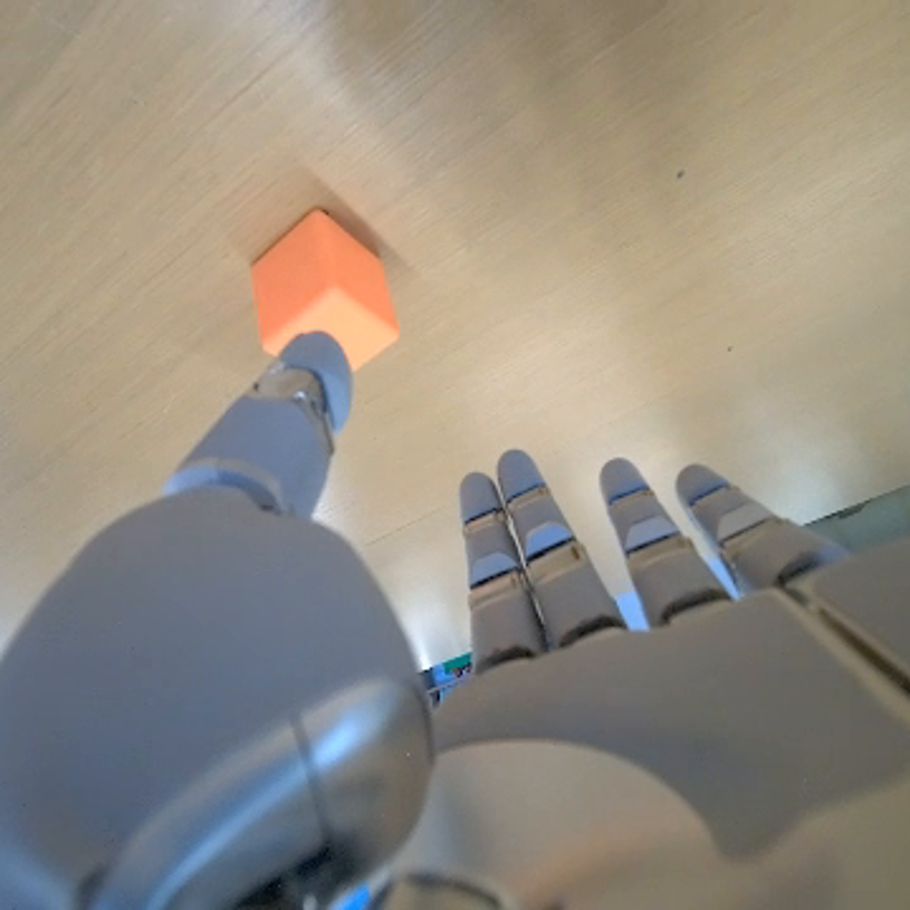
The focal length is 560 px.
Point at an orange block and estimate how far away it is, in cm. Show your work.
Position in the image: (319, 286)
Edges: (253, 300), (386, 282)
Size in pixels = sqrt((386 - 253)^2 + (300 - 282)^2) = 134 px
Actual size ≈ 5.4 cm
Distance from the camera = focal length * actual size / size in pixels = 560 * 5.4 / 134 = 22.6 cm
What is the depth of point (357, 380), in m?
0.328
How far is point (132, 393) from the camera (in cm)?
28.8
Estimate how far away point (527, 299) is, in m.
0.303
